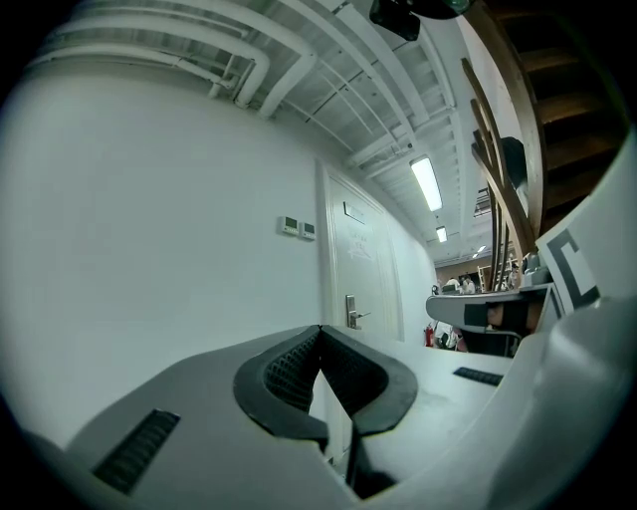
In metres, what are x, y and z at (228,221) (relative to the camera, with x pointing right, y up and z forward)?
(-0.346, 0.123, 0.525)

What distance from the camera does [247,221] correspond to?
58.1cm

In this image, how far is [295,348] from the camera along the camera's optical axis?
3.05 inches

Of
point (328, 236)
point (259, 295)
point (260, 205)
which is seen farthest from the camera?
point (328, 236)

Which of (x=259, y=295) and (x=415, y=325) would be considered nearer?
(x=259, y=295)

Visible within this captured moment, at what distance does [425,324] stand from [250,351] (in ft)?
11.413

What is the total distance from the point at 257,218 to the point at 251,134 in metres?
0.532

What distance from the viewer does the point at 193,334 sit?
0.358 meters

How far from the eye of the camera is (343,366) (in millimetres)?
77

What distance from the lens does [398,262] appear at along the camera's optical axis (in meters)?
1.789

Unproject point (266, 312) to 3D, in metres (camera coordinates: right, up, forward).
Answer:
(-0.201, -0.229, 0.546)

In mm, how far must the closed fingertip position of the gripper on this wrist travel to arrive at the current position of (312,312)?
634

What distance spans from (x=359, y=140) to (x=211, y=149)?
4.684ft

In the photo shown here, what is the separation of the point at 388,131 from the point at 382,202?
1055 mm

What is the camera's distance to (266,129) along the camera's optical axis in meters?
0.762

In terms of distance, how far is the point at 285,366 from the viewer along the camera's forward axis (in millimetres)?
68

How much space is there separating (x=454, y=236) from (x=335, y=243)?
15.642 feet

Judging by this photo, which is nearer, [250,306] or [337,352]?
[337,352]

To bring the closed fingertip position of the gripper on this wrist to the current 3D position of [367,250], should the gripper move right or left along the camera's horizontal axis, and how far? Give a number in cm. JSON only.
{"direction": "right", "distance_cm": 42.2}

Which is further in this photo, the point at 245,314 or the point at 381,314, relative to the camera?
the point at 381,314

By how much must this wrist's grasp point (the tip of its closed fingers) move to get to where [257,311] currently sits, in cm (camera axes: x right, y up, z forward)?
(-23.6, -16.4, 41.3)

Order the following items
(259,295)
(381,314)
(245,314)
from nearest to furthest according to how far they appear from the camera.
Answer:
(245,314) < (259,295) < (381,314)

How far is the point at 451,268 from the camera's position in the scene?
416.1 cm

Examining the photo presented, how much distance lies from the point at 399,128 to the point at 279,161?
106.0 centimetres

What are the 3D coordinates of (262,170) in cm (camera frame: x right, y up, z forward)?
(-28.3, 42.1, 68.4)

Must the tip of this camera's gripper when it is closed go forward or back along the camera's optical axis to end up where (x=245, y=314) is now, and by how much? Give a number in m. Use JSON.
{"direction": "forward", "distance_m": 0.380}

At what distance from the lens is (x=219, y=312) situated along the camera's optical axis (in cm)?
43.4
